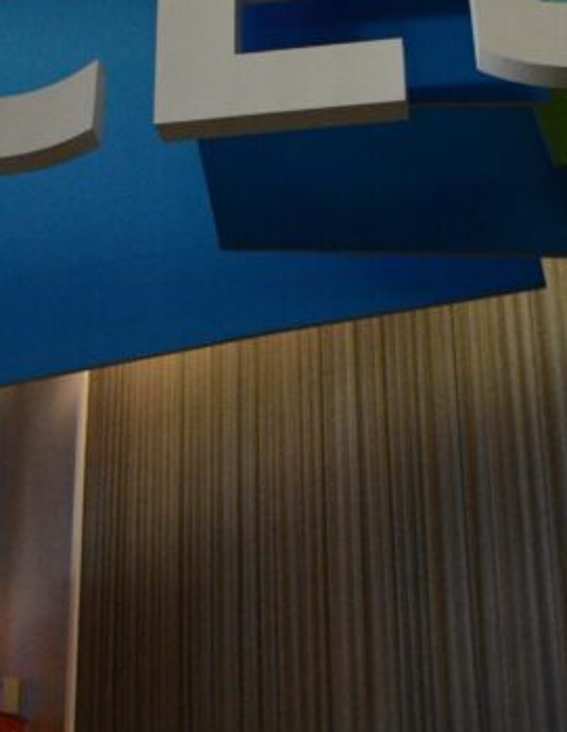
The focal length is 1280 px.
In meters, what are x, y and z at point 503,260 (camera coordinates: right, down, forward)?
(1.12, -0.54, 6.52)

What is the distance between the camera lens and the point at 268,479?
10.9m

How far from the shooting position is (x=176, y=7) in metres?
3.39

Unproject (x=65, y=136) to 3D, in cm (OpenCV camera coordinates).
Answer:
(-54, -57, 321)

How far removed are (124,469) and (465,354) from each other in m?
4.09

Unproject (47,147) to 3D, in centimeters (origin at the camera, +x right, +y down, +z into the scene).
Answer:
(-59, -54, 321)

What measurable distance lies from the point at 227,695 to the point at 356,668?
4.76 ft

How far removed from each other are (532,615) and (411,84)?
553 cm

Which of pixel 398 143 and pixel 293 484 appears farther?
pixel 293 484

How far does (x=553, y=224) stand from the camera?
16.1 ft

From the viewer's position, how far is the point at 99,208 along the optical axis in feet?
21.3

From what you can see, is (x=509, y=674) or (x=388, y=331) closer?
(x=509, y=674)

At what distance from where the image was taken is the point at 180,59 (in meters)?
3.29

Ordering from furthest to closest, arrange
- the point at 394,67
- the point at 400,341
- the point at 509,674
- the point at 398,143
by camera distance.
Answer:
the point at 400,341, the point at 509,674, the point at 398,143, the point at 394,67

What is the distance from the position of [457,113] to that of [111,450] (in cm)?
815

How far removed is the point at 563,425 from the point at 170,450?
4.33m

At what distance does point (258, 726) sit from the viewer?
10310mm

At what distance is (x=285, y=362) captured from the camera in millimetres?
11098

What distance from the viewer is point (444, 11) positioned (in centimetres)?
409

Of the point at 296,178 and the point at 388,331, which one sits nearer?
the point at 296,178

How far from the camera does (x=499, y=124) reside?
4.99 metres

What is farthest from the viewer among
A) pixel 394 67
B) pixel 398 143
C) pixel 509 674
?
pixel 509 674

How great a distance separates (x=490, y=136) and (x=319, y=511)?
5.77m
